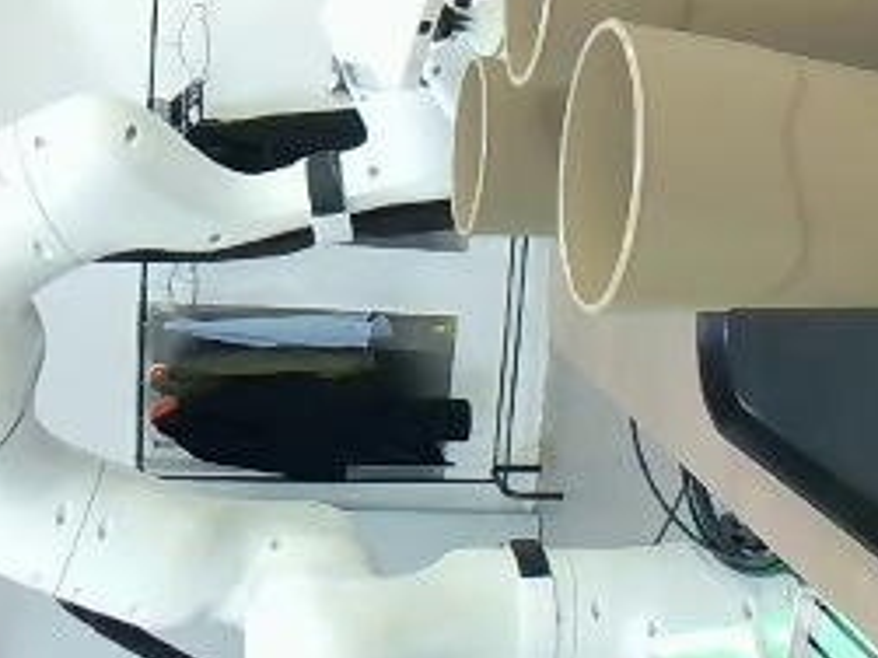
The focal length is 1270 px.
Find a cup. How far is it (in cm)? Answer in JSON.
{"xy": [732, 176], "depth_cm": 32.9}
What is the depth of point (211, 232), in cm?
85.9
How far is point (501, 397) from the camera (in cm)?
449.5
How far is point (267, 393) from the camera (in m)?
4.191
